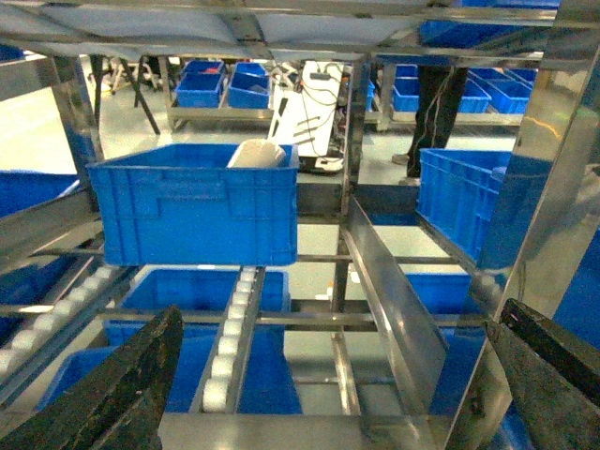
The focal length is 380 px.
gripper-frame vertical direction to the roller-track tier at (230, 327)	down
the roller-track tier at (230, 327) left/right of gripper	left
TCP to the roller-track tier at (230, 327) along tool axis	10.9 inches
